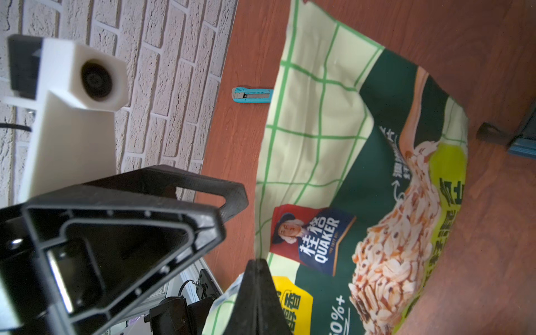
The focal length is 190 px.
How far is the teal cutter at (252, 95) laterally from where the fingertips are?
left by 1.8 cm

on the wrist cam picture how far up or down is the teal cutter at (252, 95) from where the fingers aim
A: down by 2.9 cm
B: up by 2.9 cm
B

